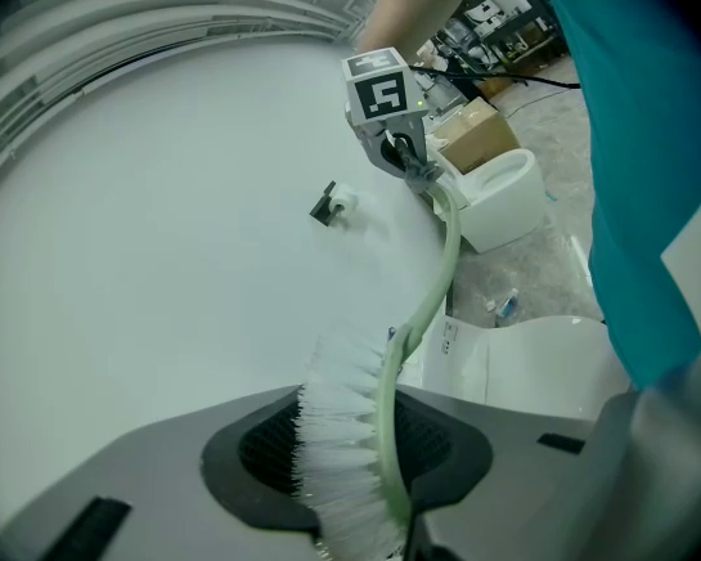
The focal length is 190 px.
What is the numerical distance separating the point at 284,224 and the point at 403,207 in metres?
0.862

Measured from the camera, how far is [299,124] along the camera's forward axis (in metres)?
0.955

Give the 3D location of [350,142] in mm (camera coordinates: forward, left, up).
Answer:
(1174, -8, 941)

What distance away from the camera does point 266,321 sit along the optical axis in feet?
1.903

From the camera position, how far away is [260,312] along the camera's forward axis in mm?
577

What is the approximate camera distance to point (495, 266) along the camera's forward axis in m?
1.141

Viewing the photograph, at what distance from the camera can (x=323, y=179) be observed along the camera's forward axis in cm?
91.6

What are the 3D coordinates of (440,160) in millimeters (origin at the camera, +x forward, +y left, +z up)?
(1038, -551, 738)

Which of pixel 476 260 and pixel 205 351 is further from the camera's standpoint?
pixel 476 260

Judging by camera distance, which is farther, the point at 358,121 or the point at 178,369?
the point at 178,369

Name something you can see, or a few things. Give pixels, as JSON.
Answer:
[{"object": "toilet brush", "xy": [344, 453]}]

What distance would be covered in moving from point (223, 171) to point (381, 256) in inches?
31.68

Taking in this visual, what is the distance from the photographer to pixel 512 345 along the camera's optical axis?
0.509m

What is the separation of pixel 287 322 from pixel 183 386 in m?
0.372

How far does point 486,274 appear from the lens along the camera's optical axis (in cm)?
118.0

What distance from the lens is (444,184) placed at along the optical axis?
3.197 ft

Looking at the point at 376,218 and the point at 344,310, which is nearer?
the point at 344,310

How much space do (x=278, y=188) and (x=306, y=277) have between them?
1.330ft
